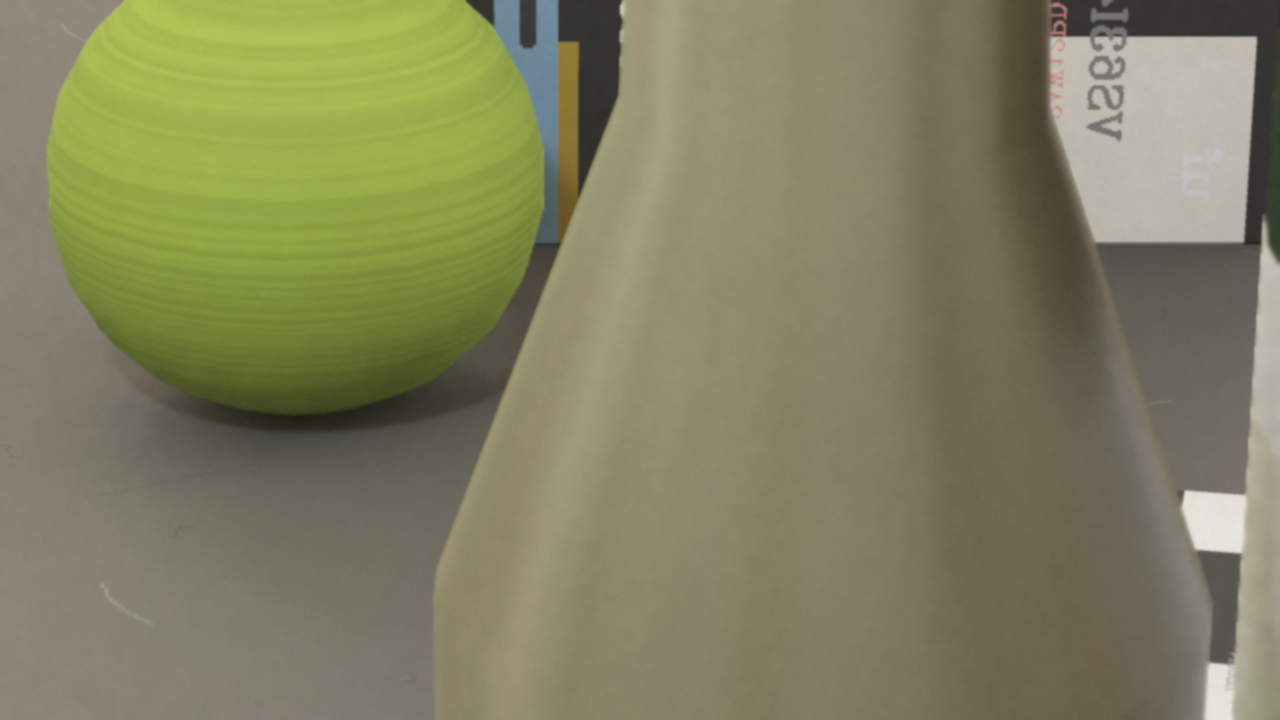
Do you think point (1022, 341) or point (554, 84) is closer to the camera? point (1022, 341)
What margin of depth does point (133, 225) have over point (832, 629) (centimetres)? 39 centimetres
Is point (460, 666) or is point (1110, 6) the farther one from the camera? point (1110, 6)
What's the distance from my viewpoint to point (305, 140) (centimetres)? 68 centimetres
How far apart are point (460, 666) and point (1022, 341) in real space, point to point (centimetres)? 5 centimetres
I need the actual distance from point (1110, 6) to point (133, 225), not the on-screen one. Answer in centimetres. 20 centimetres
